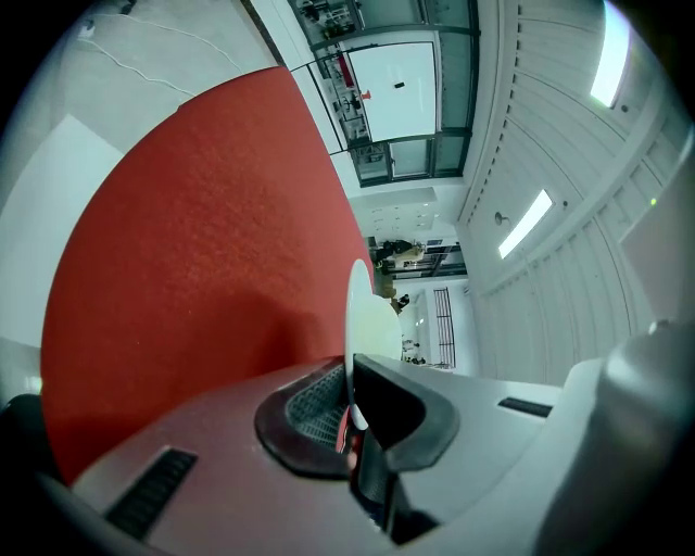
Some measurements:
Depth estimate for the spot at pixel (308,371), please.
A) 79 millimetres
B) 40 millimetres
A) 79 millimetres
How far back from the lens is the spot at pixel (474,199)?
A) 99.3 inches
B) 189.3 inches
A) 99.3 inches
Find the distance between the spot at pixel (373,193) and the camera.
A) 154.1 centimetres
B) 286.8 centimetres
B) 286.8 centimetres
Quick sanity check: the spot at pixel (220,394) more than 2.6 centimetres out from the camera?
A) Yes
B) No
A) Yes
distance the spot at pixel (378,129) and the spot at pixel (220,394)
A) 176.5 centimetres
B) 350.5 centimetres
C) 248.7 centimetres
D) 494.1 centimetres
C) 248.7 centimetres
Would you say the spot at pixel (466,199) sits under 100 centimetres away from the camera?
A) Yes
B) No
B) No
